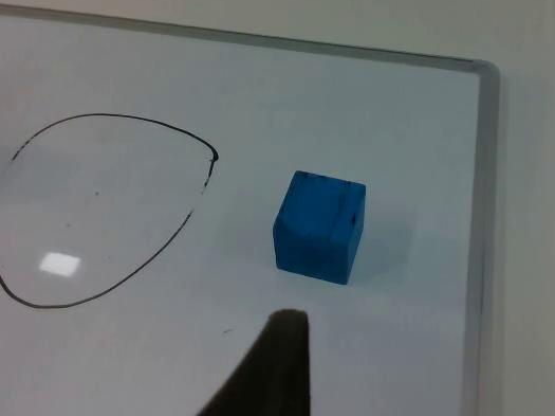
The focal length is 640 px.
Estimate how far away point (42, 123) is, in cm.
52.1
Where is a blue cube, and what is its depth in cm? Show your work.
Pixel: (319, 227)
Edges: (306, 275), (330, 177)
Span in pixels = √((330 - 306)² + (275 - 177)²) = 101 px
Actual span ≈ 6.6 cm
Distance from the camera = focal length · actual span / span in pixels = 640 · 6.6 / 101 = 41.8 cm
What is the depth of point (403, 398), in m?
0.375
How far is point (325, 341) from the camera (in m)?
0.398
